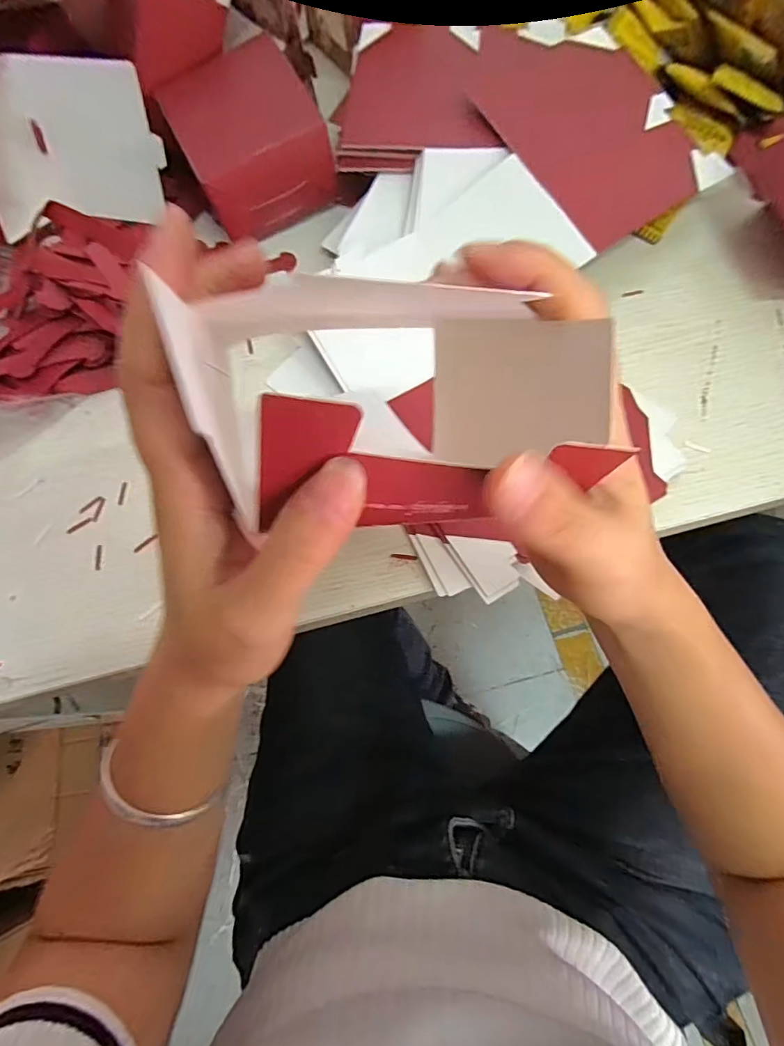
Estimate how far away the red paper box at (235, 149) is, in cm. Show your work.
Edges: (215, 56), (298, 221)
True size ≈ 14.6 cm
Apparent size = sqrt((298 - 215)^2 + (221 - 56)^2) = 185 px
Focal length ≈ 480 px
Depth = focal length * true size / apparent size = 480 * 14.6 / 185 = 37.9 cm
